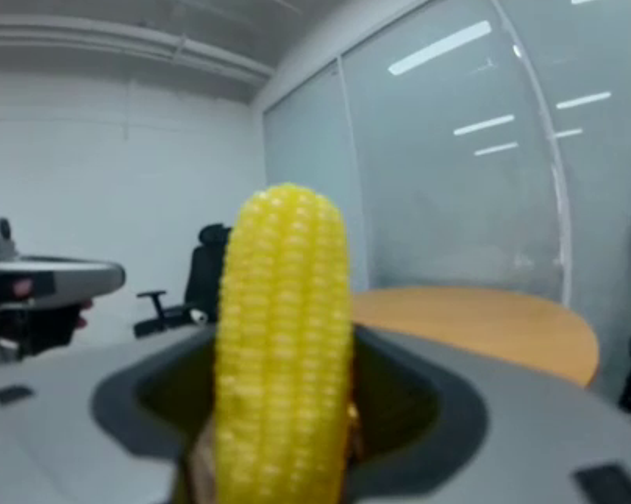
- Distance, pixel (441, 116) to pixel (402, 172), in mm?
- I'd say 377 millimetres.
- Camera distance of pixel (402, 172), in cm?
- 129.3 centimetres, roughly.
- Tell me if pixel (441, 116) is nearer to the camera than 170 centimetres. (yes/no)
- Yes.
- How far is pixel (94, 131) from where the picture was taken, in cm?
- Pixel (94, 131) sits about 132.3 centimetres away.
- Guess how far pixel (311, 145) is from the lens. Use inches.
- Roughly 70.2 inches.
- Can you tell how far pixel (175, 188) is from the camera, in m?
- Its depth is about 1.847 metres.
